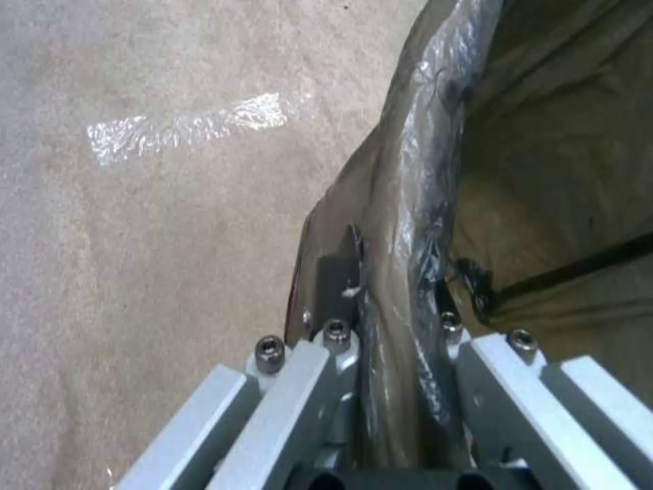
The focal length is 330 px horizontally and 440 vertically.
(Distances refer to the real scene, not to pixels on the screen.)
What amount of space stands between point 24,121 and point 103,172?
92 millimetres

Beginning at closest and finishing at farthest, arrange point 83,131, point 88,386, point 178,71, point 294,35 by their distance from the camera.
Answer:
point 88,386 → point 83,131 → point 178,71 → point 294,35

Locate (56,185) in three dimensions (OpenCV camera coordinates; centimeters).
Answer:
(-30.8, -5.9, 37.7)

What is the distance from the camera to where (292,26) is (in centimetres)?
59.2

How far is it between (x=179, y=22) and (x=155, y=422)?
432 millimetres

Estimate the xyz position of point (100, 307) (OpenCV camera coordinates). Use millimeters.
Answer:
(-243, 43, 357)

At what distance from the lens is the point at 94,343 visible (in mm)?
345

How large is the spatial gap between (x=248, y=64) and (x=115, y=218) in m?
0.273

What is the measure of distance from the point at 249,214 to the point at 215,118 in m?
0.125

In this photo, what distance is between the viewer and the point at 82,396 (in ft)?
1.074

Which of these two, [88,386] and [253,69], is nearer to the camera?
[88,386]

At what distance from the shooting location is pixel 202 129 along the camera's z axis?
0.468m

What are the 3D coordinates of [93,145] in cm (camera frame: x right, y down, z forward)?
(-28.5, -10.1, 40.5)

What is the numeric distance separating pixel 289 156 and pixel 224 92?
121 millimetres

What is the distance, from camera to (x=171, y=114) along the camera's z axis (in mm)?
457

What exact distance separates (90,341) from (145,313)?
0.179 ft

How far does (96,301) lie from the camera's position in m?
0.358

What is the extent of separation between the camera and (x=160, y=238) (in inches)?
15.86

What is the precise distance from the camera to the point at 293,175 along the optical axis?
0.506 m

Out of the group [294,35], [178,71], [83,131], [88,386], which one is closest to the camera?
[88,386]

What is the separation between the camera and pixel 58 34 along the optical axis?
428mm

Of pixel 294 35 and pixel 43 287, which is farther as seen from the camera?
pixel 294 35

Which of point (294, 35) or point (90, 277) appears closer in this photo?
point (90, 277)
